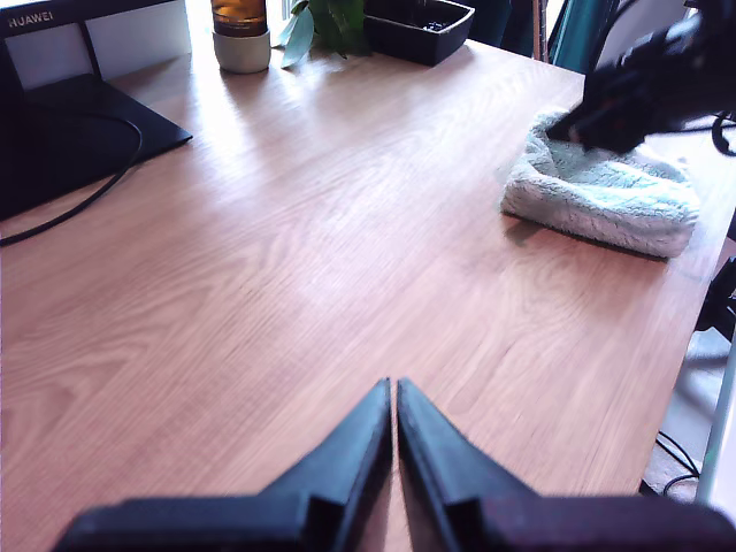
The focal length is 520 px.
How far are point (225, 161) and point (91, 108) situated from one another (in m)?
0.155

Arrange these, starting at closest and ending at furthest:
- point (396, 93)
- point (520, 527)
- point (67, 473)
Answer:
point (520, 527) → point (67, 473) → point (396, 93)

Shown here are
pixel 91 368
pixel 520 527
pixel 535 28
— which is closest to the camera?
pixel 520 527

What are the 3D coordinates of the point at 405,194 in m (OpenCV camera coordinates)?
(0.026, -0.076, 0.451)

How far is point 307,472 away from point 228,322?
25.8 centimetres

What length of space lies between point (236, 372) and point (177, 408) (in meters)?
0.037

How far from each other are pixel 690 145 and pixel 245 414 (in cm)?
53.3

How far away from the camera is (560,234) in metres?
0.427

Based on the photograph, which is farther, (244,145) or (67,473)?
(244,145)

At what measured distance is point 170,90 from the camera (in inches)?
22.07

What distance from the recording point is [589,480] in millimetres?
273

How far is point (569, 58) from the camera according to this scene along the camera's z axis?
157.8 centimetres

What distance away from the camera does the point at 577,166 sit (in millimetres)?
442

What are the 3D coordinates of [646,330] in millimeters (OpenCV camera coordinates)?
(184, 33, 355)

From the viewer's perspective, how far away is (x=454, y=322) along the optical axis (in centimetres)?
34.6

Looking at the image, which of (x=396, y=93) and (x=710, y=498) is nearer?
(x=710, y=498)

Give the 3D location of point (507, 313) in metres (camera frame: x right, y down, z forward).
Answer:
(0.090, 0.021, 0.356)

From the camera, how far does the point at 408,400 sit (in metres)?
0.116

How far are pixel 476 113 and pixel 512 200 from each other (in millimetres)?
189

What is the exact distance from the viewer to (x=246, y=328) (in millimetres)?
330

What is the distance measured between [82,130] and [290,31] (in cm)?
29.0

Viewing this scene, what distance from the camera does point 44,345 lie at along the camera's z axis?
1.011 feet

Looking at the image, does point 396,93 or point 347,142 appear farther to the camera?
point 396,93
